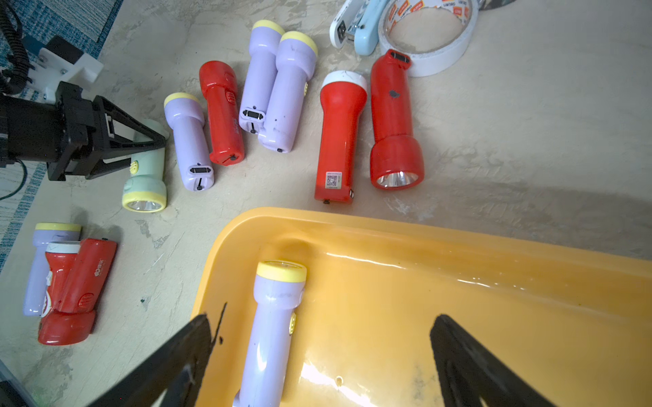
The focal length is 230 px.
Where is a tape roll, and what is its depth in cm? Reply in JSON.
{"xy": [431, 62], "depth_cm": 22.4}
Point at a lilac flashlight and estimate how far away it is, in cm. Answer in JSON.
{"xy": [297, 48], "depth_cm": 25.0}
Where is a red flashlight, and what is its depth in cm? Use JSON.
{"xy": [397, 157], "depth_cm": 18.9}
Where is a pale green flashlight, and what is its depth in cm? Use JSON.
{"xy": [146, 191], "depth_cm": 29.9}
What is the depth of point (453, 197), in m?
0.207
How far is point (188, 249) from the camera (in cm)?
29.3
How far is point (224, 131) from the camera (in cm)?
27.6
